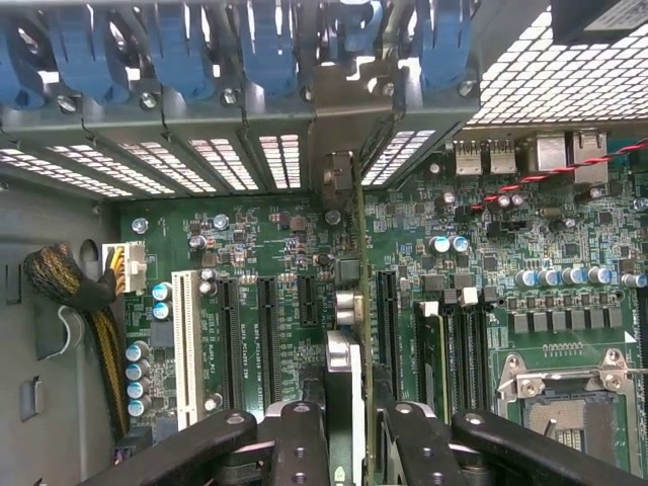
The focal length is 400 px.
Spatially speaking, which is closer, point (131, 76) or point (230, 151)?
point (131, 76)

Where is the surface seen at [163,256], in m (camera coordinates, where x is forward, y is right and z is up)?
(0.206, -0.082, -0.004)

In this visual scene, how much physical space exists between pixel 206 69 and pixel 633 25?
9.2 cm

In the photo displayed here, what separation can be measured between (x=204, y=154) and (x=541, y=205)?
17.9 centimetres

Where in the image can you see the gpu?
[356, 305]

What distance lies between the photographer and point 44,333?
0.152m

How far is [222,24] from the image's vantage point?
3.62 inches

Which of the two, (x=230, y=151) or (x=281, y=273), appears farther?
(x=281, y=273)

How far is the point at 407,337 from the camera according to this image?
20.9 centimetres

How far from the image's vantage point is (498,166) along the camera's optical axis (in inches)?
7.90

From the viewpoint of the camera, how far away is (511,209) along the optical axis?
21.1cm

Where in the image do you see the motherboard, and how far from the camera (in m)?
[285, 254], 0.209 m

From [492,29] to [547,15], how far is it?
0.50 inches

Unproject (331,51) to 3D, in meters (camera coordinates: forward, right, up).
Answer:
(0.100, 0.002, 0.050)

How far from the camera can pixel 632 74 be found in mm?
135

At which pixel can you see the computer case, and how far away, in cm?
[204, 163], 14.2 cm

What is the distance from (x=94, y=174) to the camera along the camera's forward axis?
14.8cm

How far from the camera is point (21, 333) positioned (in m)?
0.142

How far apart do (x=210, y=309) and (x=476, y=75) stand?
0.160 m

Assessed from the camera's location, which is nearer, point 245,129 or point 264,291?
point 245,129
